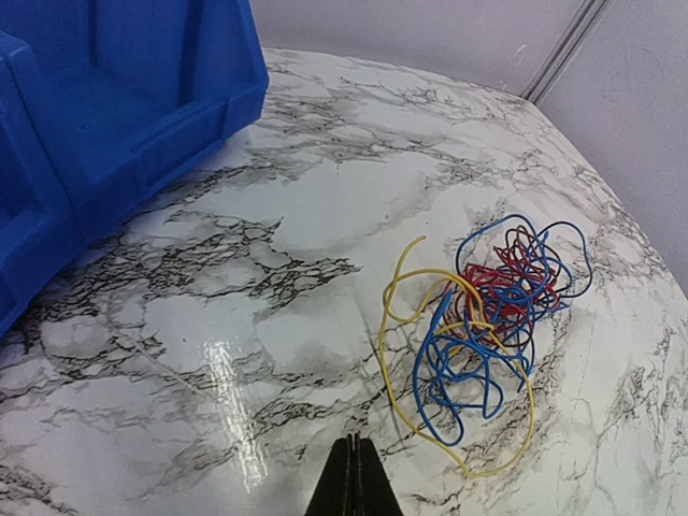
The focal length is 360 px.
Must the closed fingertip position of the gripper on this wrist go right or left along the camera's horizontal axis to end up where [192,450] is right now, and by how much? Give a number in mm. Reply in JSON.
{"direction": "left", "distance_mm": 69}

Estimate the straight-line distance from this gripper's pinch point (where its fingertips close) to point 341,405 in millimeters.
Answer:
77

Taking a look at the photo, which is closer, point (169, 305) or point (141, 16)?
point (169, 305)

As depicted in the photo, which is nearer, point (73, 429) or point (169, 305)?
point (73, 429)

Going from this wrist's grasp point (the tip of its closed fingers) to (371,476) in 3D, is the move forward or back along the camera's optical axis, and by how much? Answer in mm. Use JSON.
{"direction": "back", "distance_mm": 22}

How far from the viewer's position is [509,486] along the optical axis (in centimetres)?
16.5

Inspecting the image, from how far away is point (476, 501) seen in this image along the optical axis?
0.512ft

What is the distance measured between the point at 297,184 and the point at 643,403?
0.355 meters

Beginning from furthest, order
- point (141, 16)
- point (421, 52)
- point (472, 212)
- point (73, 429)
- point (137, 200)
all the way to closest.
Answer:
point (421, 52)
point (472, 212)
point (141, 16)
point (137, 200)
point (73, 429)

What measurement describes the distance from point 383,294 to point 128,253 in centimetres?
14.9

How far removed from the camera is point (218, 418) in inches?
5.71

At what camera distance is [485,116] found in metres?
0.459

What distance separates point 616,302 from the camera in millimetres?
311

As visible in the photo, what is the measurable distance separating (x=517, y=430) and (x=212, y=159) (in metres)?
0.268

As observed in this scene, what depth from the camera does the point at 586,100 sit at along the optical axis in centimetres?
56.5

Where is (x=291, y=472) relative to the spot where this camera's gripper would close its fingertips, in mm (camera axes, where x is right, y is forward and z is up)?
(-27, 48, -39)

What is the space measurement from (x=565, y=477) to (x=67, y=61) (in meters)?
0.529

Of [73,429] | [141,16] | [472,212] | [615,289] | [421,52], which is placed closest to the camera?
[73,429]

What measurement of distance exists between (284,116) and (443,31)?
1.163 ft

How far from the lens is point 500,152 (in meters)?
0.401

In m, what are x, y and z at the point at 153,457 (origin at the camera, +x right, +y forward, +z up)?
(-0.084, 0.124, -0.082)

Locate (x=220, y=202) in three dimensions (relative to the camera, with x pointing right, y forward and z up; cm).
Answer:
(-8.2, 21.6, 3.9)

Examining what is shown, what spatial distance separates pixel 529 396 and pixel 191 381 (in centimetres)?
19.9

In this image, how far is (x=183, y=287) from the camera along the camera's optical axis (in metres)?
0.176

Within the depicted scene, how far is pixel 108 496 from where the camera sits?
0.106 metres

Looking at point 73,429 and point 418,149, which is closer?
point 73,429

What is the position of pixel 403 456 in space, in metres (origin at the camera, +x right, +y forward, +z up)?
(0.026, 0.161, -0.095)
